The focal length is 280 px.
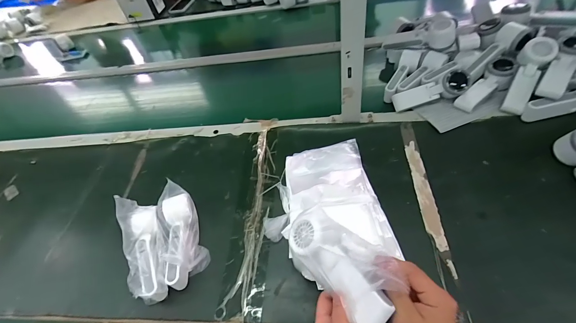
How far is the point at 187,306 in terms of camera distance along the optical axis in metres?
0.461

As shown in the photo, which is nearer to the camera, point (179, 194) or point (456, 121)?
point (179, 194)

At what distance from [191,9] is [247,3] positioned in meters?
0.319

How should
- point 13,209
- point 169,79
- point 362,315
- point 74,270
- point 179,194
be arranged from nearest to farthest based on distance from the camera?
1. point 362,315
2. point 179,194
3. point 74,270
4. point 13,209
5. point 169,79

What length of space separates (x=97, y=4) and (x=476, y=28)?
1.738 metres

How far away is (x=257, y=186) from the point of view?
1.897 feet

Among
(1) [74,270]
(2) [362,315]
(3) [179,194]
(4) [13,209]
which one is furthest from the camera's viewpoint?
(4) [13,209]

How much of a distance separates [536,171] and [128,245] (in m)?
0.755

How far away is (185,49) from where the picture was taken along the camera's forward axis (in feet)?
5.476

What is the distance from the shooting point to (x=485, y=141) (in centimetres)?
53.6

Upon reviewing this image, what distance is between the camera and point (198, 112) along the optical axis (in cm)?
237.5

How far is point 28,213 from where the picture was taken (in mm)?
643

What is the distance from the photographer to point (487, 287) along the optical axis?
0.520 m

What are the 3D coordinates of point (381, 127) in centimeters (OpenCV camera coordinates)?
(20.2, -7.5, 61.9)

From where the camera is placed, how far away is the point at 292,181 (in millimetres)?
520

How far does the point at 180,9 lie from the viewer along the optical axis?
1.252m

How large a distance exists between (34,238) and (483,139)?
3.075 ft

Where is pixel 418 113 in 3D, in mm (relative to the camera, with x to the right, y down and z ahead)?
(295, -109, 643)

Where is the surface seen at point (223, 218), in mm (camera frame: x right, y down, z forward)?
(-126, 110, 554)

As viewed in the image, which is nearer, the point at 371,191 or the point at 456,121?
the point at 371,191

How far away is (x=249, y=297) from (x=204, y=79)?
2.047m

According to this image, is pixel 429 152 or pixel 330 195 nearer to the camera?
pixel 330 195

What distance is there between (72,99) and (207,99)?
0.902 m
